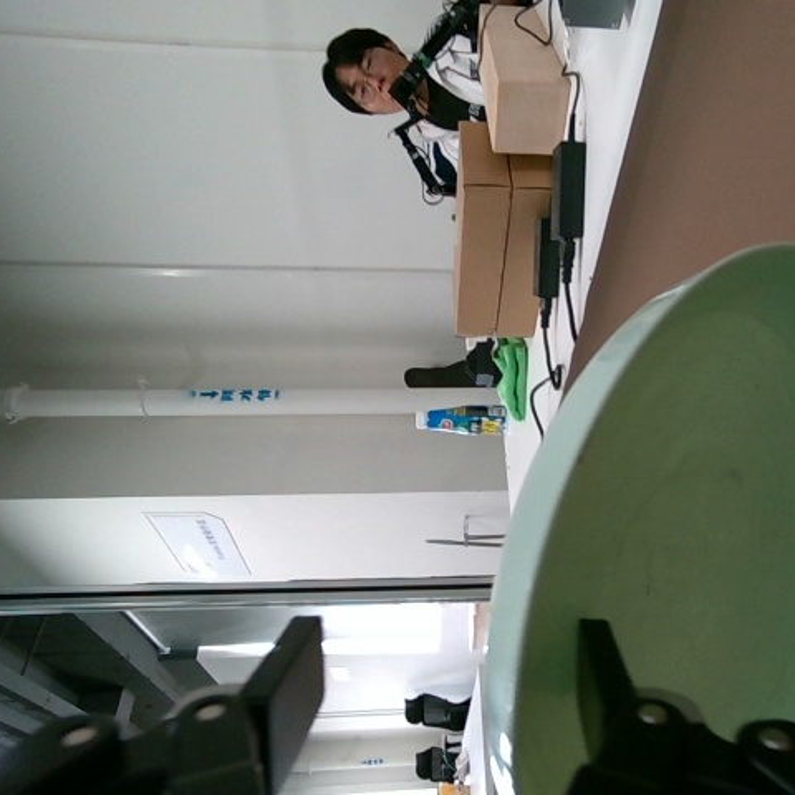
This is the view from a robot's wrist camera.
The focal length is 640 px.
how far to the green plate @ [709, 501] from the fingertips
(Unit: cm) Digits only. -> 8.4
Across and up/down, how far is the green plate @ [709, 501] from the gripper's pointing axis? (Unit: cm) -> right by 7.3 / up by 3.3
